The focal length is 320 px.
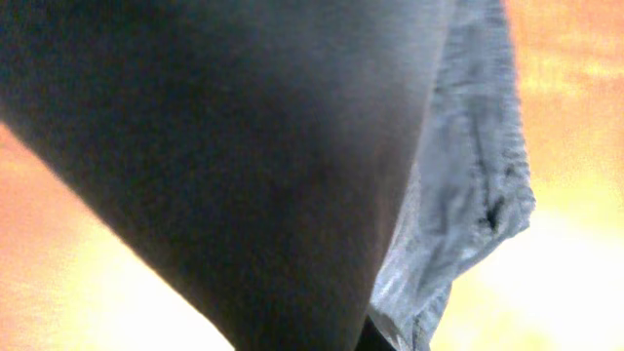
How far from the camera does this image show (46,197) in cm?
13.5

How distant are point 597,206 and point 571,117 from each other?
10.2cm

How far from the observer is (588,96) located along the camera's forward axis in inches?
11.07

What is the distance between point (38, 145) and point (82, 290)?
0.068 metres

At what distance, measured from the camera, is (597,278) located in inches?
12.88

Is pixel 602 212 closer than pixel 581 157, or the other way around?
pixel 581 157

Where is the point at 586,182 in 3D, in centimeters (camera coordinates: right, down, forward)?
(25.8, 0.6, 29.7)

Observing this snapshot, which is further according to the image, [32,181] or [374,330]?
[32,181]

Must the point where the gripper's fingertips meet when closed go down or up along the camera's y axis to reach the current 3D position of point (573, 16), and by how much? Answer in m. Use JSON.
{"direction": "up", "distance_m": 0.167}

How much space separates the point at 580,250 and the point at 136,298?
1.253 feet

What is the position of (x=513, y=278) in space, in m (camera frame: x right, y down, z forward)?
(0.173, 0.089, 0.273)

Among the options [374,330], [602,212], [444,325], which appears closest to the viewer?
[374,330]

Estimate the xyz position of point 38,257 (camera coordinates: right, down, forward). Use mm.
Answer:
(-121, 36, 137)

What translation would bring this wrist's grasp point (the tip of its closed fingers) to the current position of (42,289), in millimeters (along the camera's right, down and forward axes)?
(-120, 16, 44)

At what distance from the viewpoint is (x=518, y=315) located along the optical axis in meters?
0.283

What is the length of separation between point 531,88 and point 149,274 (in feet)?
0.978

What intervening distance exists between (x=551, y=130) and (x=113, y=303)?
337 millimetres

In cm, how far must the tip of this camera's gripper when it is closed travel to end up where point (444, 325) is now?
20.0

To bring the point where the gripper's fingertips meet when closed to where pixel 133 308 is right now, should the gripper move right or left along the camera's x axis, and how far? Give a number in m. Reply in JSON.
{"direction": "left", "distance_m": 0.088}

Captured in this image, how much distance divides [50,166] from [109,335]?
0.278 feet

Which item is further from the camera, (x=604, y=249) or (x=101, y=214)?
(x=604, y=249)

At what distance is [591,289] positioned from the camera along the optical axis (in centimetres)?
32.5

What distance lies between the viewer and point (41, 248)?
13.7 centimetres

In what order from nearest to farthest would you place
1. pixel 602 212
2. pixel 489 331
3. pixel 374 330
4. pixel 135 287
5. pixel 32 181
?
1. pixel 374 330
2. pixel 32 181
3. pixel 135 287
4. pixel 489 331
5. pixel 602 212

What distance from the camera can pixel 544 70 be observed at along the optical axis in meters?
0.255

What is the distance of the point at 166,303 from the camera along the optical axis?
0.161 m

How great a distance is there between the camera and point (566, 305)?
1.025ft
